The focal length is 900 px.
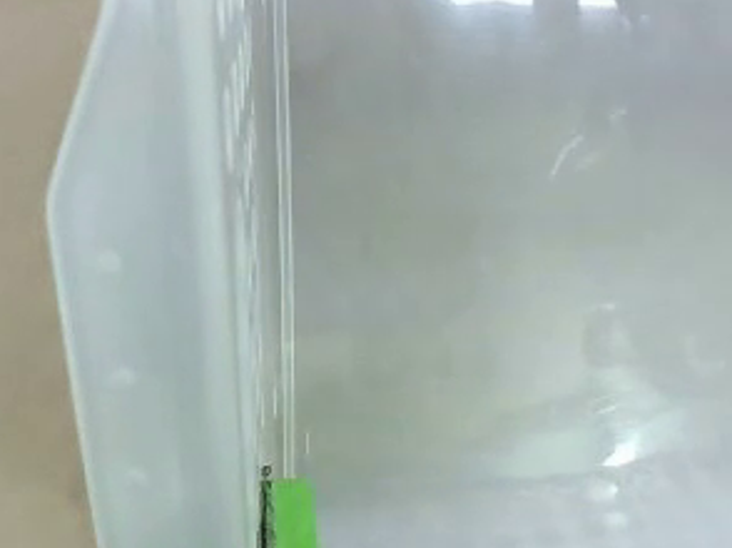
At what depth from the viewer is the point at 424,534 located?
0.197 metres

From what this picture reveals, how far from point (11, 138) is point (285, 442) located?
84 mm

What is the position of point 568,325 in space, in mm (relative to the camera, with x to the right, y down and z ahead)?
(43, 11, 187)

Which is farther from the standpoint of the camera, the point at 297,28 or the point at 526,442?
the point at 526,442

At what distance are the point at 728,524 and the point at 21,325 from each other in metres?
0.171

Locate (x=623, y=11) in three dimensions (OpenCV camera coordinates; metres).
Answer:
(0.051, -0.049, 0.164)

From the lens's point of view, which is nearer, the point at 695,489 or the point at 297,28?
the point at 297,28

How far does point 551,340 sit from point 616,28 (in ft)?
0.212

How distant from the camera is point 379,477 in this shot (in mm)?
192

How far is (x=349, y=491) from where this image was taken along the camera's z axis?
0.192 meters

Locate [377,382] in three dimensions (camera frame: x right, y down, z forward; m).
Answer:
(0.003, 0.022, 0.185)

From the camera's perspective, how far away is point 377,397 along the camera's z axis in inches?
7.32

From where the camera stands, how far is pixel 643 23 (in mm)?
166

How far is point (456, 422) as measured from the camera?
0.625ft

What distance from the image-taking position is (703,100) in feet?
0.562

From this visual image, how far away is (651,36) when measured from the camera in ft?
0.547

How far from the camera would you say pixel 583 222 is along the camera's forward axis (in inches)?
7.08

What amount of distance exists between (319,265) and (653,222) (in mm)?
70

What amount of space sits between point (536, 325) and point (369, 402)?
0.125 ft

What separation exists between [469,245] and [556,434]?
0.049 m
